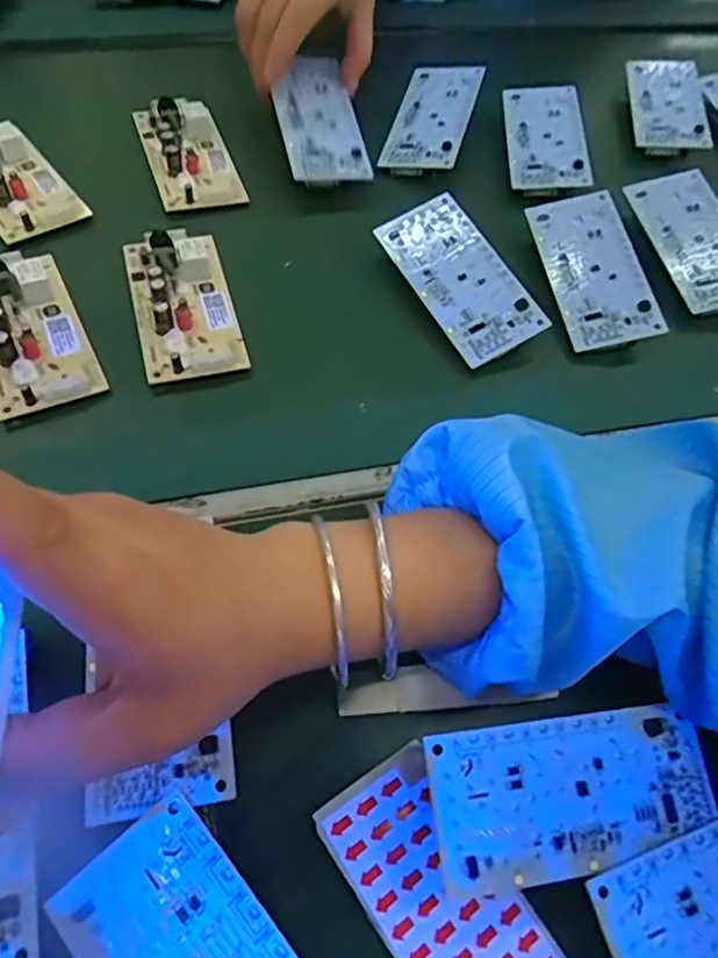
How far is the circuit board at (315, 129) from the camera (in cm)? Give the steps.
Endpoints: (300, 55), (336, 185)
Actual size ≈ 9.2 cm
Apparent size = √((336 - 300)² + (185 - 55)²) = 135 px
Focal length ≈ 660 px
Depth = focal length × actual size / apparent size = 660 × 9.2 / 135 = 45.0 cm
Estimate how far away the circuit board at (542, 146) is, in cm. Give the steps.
Endpoints: (547, 86), (547, 194)
Actual size ≈ 7.9 cm
Apparent size = 194 - 86 = 108 px
Depth = focal length × actual size / apparent size = 660 × 7.9 / 108 = 48.3 cm
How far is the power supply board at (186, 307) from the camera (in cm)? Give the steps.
Endpoints: (174, 228), (203, 377)
Actual size ≈ 8.7 cm
Apparent size = √((203 - 174)² + (377 - 228)²) = 152 px
Depth = focal length × actual size / apparent size = 660 × 8.7 / 152 = 37.8 cm
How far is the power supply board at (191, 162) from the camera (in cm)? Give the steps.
Endpoints: (164, 96), (204, 210)
Actual size ≈ 8.3 cm
Apparent size = √((204 - 164)² + (210 - 96)²) = 121 px
Depth = focal length × actual size / apparent size = 660 × 8.3 / 121 = 45.3 cm
